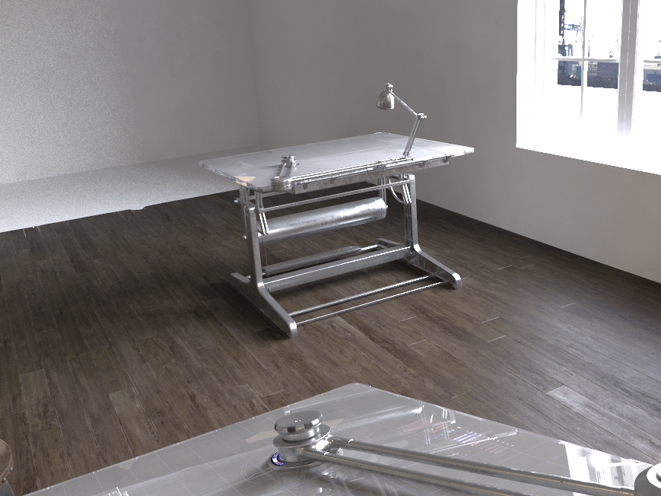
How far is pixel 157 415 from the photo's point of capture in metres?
2.79

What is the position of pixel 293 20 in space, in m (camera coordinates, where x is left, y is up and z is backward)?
(0.39, 2.40, -6.94)

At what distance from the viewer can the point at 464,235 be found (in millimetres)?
4685

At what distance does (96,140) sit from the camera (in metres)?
7.52

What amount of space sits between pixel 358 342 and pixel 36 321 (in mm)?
1817

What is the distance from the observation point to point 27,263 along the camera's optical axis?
4674mm

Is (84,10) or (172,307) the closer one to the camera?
(172,307)

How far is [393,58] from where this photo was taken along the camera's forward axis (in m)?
5.49

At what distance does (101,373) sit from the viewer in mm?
3150

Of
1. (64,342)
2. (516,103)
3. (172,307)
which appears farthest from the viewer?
(516,103)

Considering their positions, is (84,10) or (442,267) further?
(84,10)

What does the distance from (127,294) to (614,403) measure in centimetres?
269

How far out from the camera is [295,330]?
11.1ft

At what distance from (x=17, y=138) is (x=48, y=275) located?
3.38 m

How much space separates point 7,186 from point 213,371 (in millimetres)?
5076

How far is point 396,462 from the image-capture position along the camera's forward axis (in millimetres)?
1159

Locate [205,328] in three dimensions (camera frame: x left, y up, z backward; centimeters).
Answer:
(65, -42, -354)

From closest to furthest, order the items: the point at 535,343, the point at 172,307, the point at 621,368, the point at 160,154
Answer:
the point at 621,368 < the point at 535,343 < the point at 172,307 < the point at 160,154

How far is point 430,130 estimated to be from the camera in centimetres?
526

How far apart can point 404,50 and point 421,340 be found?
289cm

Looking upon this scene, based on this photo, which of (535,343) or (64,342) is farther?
(64,342)

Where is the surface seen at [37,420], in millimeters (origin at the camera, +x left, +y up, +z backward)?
(1203, -705, -2810)

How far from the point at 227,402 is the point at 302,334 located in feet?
2.17
